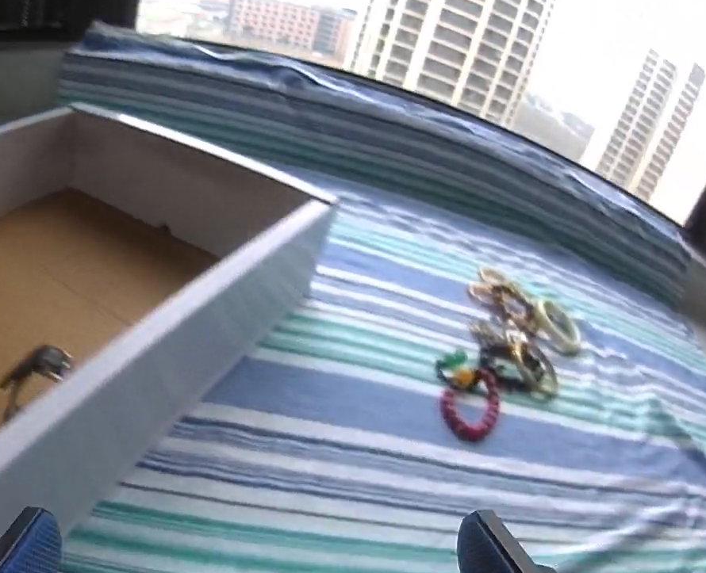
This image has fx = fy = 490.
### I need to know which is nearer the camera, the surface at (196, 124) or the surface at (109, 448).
The surface at (109, 448).

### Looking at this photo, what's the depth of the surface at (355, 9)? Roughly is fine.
0.77m.

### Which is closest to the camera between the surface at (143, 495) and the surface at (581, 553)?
The surface at (143, 495).

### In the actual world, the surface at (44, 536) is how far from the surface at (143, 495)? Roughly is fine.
0.18m.

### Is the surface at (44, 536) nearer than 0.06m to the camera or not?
No.

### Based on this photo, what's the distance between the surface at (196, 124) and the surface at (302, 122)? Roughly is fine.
0.15m.

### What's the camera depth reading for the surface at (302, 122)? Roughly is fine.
0.68m.

